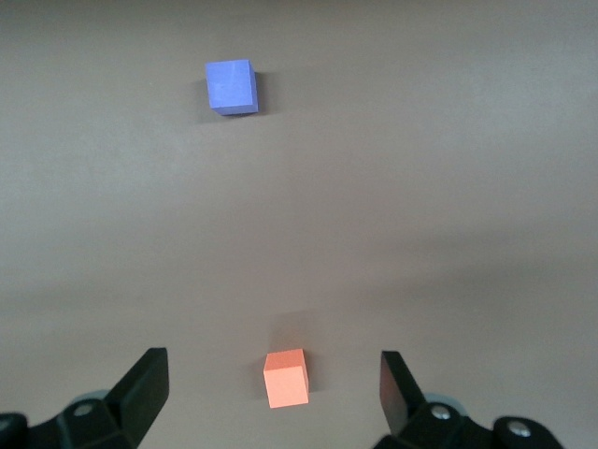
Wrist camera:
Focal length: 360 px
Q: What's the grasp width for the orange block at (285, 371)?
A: 6.5 centimeters
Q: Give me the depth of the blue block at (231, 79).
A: 49.0 centimeters
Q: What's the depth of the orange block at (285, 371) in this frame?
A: 55.5 centimeters
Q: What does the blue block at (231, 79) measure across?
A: 6.5 centimeters
